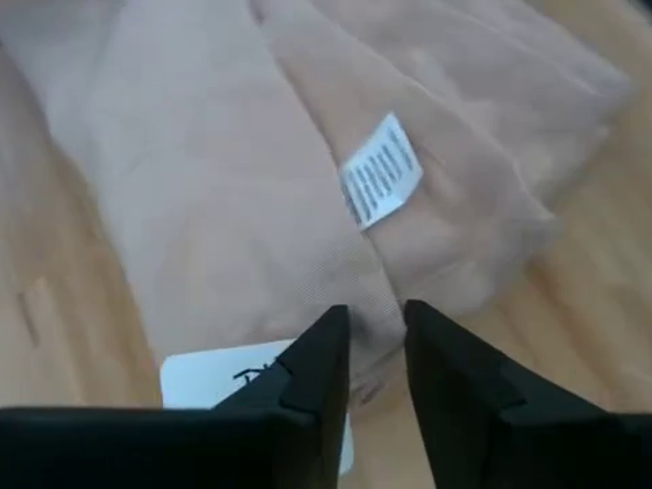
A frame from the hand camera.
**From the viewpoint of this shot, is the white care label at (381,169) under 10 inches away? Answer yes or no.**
yes

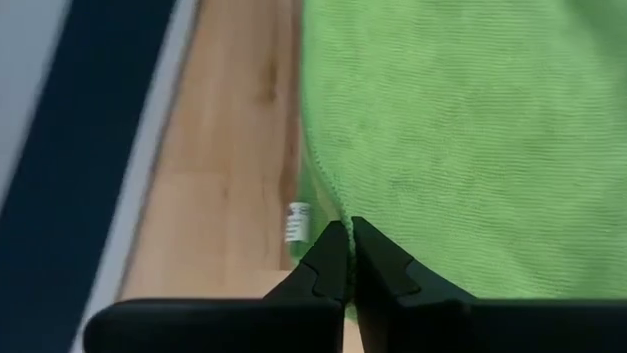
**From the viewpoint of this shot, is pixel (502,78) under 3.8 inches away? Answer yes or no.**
no

